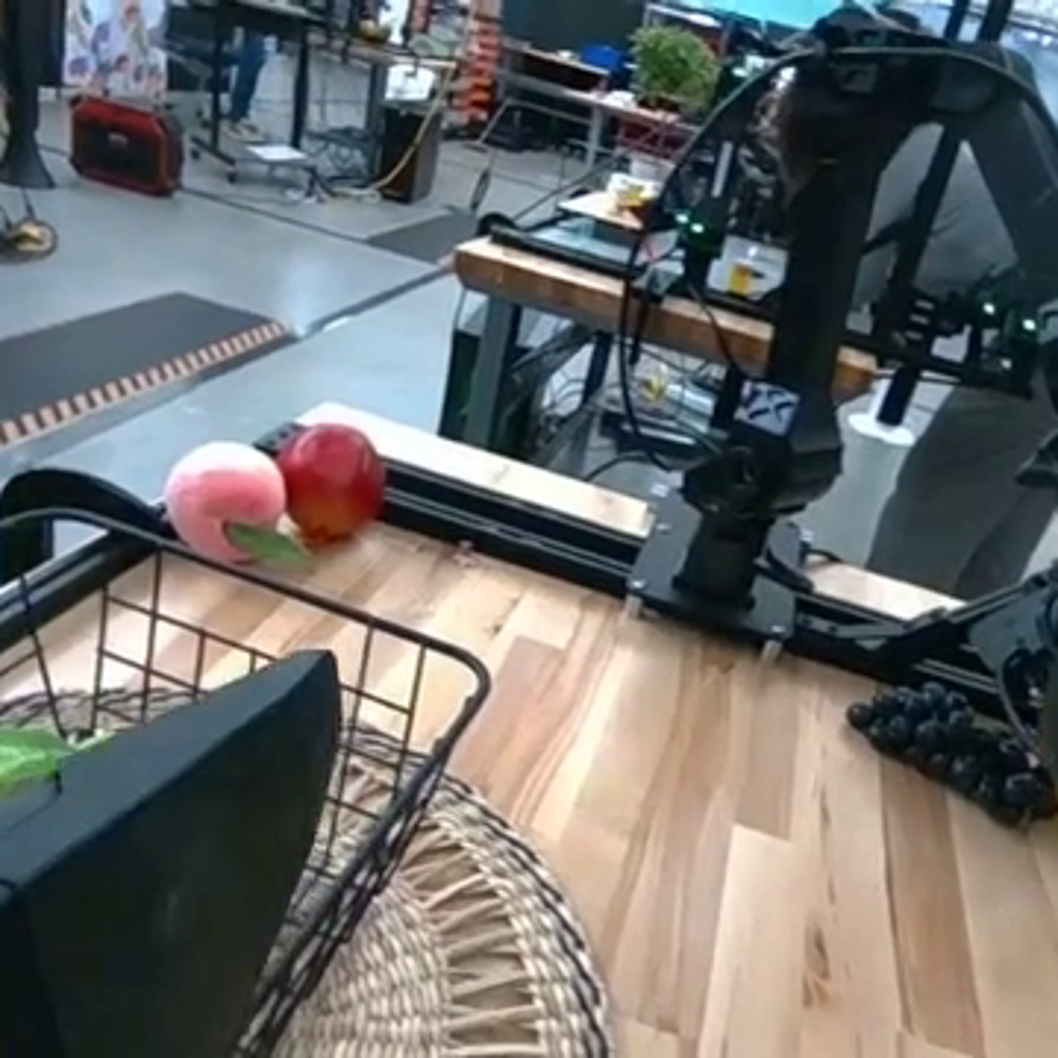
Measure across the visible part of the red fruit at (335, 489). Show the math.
Actual span ≈ 8.5 cm
Endpoints: (322, 423), (345, 535)
Apparent span = √((345 - 322)² + (535 - 423)²) = 114 px
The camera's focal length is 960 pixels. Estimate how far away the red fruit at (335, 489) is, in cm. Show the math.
Distance from the camera = focal length × actual span / apparent span = 960 × 8.5 / 114 = 71.6 cm
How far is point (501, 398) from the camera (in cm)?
208.6
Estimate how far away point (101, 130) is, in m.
4.580
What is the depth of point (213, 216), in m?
4.731
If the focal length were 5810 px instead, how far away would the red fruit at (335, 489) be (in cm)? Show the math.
Distance from the camera = focal length × actual span / apparent span = 5810 × 8.5 / 114 = 433.2 cm
